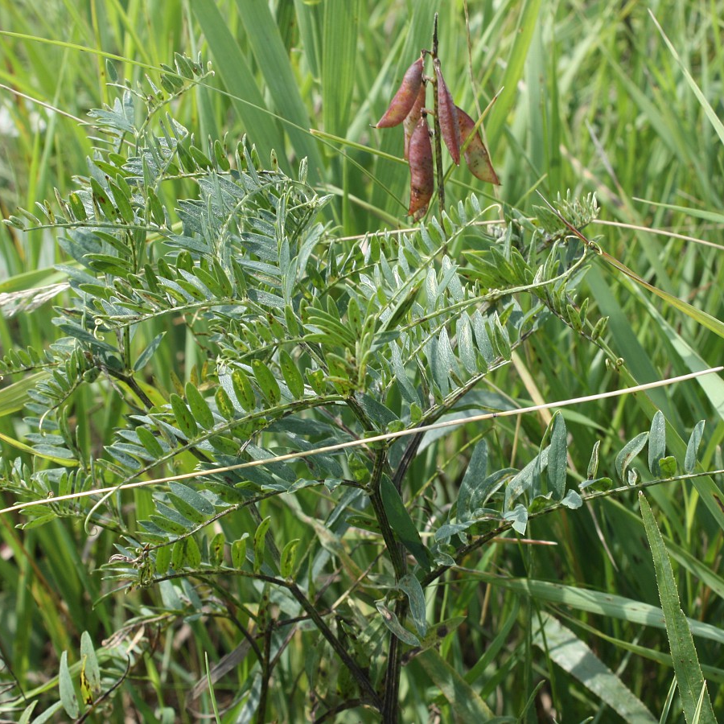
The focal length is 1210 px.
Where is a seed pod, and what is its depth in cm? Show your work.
Pixel: (421, 170)
Edges: (417, 220), (422, 117)
Size in the image = sqrt((422 - 417)^2 + (220 - 117)^2) = 103 px
Real size ≈ 2.9 cm
Distance = focal length * real size / size in the image = 1210 * 2.9 / 103 = 34.1 cm
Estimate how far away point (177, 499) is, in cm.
30.4
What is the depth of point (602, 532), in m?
0.413
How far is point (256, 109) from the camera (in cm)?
40.7
